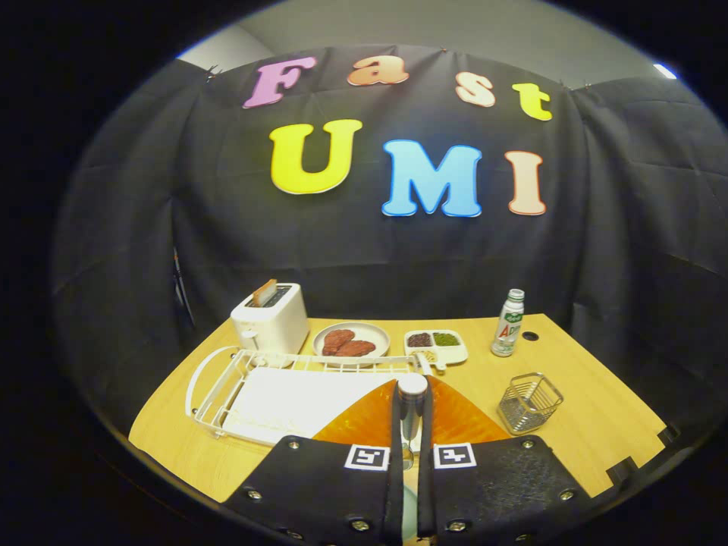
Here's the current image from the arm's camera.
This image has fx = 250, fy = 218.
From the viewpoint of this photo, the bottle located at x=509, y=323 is 0.514 m away.
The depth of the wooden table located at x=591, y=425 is 0.227 m.
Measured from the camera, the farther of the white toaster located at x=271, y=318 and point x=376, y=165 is point x=376, y=165.
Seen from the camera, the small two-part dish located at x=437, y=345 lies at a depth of 0.613 m.
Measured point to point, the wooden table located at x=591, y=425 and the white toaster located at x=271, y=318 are 0.724 m apart.
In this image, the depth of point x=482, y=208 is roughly 0.810 m.
